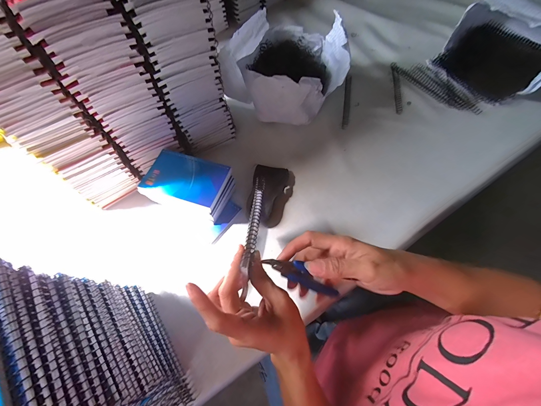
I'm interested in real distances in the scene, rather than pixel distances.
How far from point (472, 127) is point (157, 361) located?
65.6 centimetres

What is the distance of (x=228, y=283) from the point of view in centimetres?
23.8

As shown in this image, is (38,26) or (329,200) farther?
(329,200)

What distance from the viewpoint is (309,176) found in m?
0.46

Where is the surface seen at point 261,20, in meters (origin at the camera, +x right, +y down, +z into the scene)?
(-0.018, -0.357, 0.494)

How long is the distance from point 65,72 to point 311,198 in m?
0.37

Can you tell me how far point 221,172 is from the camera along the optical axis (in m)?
0.41

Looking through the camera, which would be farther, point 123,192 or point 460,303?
point 123,192

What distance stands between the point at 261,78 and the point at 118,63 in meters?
0.22

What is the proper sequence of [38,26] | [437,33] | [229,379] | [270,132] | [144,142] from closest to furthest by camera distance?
[38,26], [229,379], [144,142], [270,132], [437,33]

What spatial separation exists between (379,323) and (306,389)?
0.632ft

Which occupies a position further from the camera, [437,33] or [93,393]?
[437,33]

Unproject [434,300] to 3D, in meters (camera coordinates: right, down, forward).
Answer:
(0.186, 0.110, 0.286)

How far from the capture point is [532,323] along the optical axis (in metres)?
0.23

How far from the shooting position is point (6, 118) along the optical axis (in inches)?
11.59

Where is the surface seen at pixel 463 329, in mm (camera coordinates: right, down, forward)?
(191, 125, 250)

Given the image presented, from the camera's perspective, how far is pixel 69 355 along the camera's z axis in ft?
0.63

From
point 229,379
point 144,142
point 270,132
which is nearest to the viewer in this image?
point 229,379

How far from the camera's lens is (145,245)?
41.5cm

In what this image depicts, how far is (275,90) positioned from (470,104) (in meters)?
0.40

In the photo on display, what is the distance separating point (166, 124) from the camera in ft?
1.34

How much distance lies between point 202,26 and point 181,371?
0.44m

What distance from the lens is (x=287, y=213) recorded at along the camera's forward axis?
429 mm
